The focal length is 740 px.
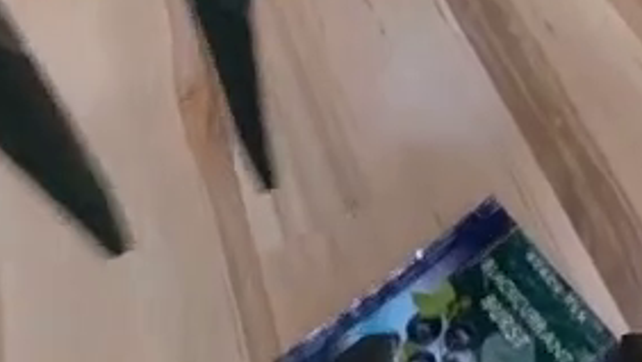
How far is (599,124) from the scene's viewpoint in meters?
0.20

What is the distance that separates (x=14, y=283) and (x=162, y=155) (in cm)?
6.7

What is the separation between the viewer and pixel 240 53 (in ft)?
0.55

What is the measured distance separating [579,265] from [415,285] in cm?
4.5

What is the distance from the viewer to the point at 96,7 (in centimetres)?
34.3

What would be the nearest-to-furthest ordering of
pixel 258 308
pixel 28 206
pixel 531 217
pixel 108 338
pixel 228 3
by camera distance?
1. pixel 228 3
2. pixel 531 217
3. pixel 258 308
4. pixel 108 338
5. pixel 28 206

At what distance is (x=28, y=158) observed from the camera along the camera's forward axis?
0.557ft

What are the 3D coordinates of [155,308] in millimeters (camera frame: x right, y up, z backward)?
(-50, -40, -238)

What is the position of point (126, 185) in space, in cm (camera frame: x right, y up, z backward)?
(-6.7, -0.2, -27.4)

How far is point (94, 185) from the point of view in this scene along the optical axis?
0.17 m

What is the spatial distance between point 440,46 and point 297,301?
9.5cm

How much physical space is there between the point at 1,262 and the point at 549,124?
19.8 cm

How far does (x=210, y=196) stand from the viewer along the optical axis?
0.25m

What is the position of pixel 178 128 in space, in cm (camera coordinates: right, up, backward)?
(-4.9, 1.8, -27.8)

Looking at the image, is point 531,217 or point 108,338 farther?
point 108,338

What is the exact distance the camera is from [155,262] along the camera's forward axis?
0.813 feet

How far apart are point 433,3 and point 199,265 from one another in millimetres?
117

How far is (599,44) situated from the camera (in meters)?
0.21

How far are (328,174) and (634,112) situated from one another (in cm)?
9.4

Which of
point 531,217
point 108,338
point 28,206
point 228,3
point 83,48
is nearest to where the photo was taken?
point 228,3

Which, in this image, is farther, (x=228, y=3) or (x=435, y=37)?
(x=435, y=37)

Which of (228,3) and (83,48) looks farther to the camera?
(83,48)

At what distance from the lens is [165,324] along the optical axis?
9.17 inches
